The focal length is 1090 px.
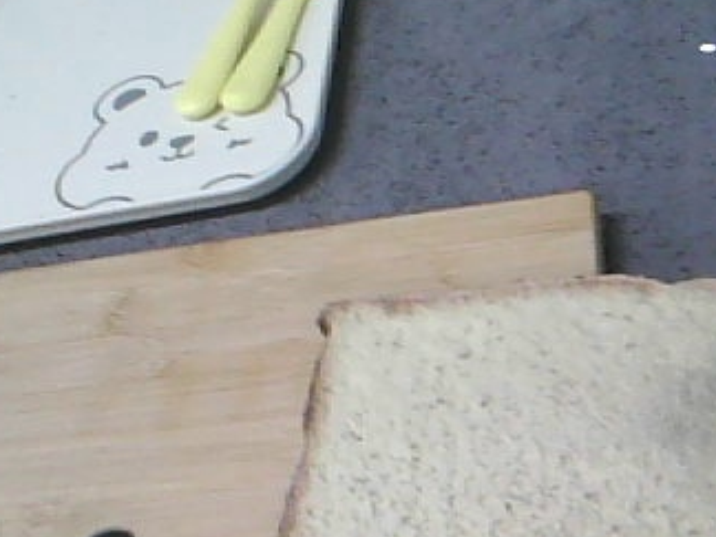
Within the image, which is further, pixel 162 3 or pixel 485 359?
pixel 162 3

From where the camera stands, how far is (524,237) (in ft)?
1.176

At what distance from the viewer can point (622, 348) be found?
29.3cm

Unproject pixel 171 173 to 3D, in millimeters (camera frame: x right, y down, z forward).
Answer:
(-79, -40, 469)

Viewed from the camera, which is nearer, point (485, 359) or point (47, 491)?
point (485, 359)

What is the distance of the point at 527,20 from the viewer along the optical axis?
477 millimetres

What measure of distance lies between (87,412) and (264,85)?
183 mm

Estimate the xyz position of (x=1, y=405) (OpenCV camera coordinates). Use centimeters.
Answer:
(-12.2, 4.7, 38.0)

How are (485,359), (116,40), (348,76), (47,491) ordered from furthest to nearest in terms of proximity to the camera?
(116,40) > (348,76) > (47,491) > (485,359)

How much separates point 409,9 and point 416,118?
0.273 feet

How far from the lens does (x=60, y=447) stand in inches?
14.08

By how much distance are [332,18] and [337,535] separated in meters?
0.284

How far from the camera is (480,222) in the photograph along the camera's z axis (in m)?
0.370

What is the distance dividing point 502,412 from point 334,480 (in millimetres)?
49

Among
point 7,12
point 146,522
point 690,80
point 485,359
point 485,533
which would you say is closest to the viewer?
point 485,533

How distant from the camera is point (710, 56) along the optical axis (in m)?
0.421

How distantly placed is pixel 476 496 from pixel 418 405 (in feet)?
0.116

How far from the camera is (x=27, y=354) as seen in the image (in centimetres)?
39.4

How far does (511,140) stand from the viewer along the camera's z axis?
1.388 ft

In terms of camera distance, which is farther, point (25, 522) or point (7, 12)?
point (7, 12)

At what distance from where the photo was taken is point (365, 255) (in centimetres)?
37.6

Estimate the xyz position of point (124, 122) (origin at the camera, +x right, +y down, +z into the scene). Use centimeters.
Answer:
(-10.6, -6.6, 50.8)

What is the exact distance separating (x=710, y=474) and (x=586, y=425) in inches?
1.35
